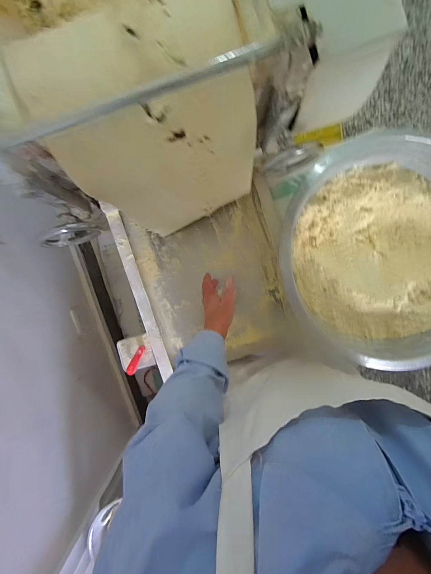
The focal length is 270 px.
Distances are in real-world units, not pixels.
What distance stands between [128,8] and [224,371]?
51.2cm

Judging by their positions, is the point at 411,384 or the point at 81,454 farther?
the point at 411,384

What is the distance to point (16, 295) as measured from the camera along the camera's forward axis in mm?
792

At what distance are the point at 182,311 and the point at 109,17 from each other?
61.7 cm

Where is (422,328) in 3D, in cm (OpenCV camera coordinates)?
(52.9, 10.5, 69.2)

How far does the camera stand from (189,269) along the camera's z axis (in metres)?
0.794

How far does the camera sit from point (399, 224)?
0.718 meters

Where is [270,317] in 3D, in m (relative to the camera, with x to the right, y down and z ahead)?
(0.163, 0.089, 0.793)

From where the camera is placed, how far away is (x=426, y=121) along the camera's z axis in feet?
4.136

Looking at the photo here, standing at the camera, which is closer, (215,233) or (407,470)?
(407,470)

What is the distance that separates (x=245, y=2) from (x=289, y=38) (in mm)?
70

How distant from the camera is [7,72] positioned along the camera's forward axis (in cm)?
29.4

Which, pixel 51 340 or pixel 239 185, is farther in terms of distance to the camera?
pixel 51 340

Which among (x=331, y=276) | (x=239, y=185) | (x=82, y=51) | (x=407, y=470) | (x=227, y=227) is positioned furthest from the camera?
(x=227, y=227)

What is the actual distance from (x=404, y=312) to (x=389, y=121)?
1075 mm

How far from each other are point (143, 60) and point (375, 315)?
0.693 metres

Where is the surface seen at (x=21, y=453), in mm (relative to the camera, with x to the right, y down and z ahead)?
(-443, 381, 616)

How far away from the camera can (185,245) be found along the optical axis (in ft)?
2.591

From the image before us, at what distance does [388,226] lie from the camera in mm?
727

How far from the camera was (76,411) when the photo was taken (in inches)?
32.16

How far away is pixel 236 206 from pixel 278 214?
0.123 metres

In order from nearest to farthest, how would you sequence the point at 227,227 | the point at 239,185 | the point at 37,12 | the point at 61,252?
1. the point at 37,12
2. the point at 239,185
3. the point at 227,227
4. the point at 61,252

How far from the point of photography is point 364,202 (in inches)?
26.85
